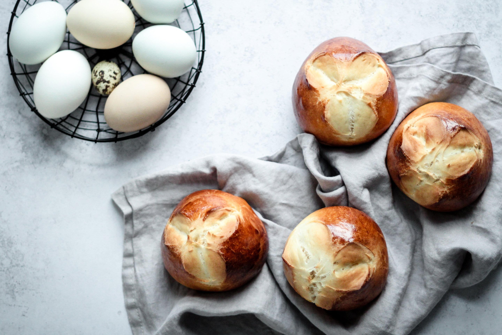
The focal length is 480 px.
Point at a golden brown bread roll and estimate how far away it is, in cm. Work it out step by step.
Pixel: (441, 156)
Endpoints: (418, 107), (463, 207)
Size in pixels = sqrt((463 - 418)**2 + (207 - 107)**2) = 110 px
Physical size ~ 8.5 cm
Depth = focal length * physical size / size in pixels = 480 * 8.5 / 110 = 37.1 cm
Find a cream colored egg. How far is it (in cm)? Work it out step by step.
Pixel: (137, 103)
Endpoints: (106, 122), (166, 84)
Size in pixels = sqrt((166 - 106)**2 + (122 - 84)**2) = 71 px
Physical size ~ 6.0 cm
Depth = focal length * physical size / size in pixels = 480 * 6.0 / 71 = 40.6 cm
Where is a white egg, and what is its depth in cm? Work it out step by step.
Pixel: (61, 84)
Endpoints: (44, 116), (78, 52)
Size in pixels = sqrt((78 - 44)**2 + (116 - 52)**2) = 72 px
Physical size ~ 6.0 cm
Depth = focal length * physical size / size in pixels = 480 * 6.0 / 72 = 40.0 cm
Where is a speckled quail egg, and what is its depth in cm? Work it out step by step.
Pixel: (106, 77)
Endpoints: (103, 95), (108, 61)
Size in pixels = sqrt((108 - 103)**2 + (95 - 61)**2) = 34 px
Physical size ~ 3.0 cm
Depth = focal length * physical size / size in pixels = 480 * 3.0 / 34 = 42.4 cm
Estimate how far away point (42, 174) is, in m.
0.442
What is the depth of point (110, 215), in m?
0.440
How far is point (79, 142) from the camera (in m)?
0.443
